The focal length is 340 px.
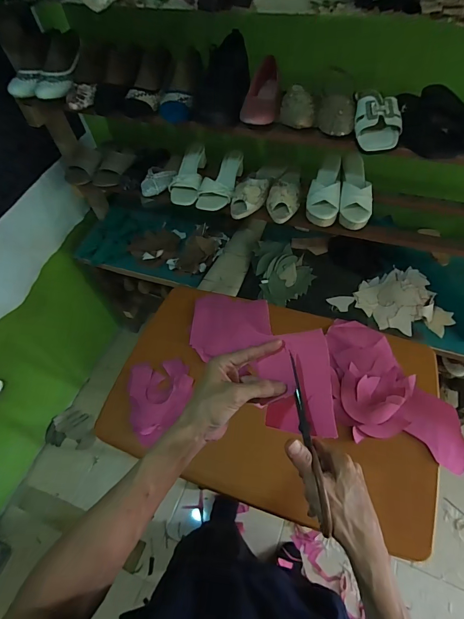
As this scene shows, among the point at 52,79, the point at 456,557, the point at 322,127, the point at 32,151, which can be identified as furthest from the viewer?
the point at 456,557

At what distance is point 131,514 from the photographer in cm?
35.9

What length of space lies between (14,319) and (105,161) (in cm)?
62.0

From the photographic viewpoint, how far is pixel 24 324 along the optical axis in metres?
1.20

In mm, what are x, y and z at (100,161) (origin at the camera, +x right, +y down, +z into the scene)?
(-420, -472, 1073)

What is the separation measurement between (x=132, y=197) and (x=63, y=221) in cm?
26.9

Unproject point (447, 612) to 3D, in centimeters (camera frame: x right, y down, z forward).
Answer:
(70.7, 99.2, 110.0)

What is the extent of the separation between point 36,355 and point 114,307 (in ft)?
1.26

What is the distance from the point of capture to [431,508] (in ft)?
2.13

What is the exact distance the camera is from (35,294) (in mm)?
1205

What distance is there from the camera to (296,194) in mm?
913

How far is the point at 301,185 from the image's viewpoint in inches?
39.10

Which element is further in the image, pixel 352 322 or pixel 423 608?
pixel 423 608

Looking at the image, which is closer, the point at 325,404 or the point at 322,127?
the point at 325,404

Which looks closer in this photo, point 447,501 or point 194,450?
point 194,450

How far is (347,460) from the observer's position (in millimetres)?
394

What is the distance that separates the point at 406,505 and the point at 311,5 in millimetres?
915

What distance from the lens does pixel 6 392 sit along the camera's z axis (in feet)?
4.02

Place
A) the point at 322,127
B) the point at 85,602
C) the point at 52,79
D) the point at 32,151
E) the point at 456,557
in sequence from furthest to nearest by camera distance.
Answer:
the point at 456,557, the point at 32,151, the point at 52,79, the point at 322,127, the point at 85,602

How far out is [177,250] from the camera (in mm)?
1223

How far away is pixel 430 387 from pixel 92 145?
133.1 centimetres

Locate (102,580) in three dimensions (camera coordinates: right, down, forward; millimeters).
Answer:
(-136, 284, 352)

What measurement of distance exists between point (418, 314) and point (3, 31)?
129.3cm
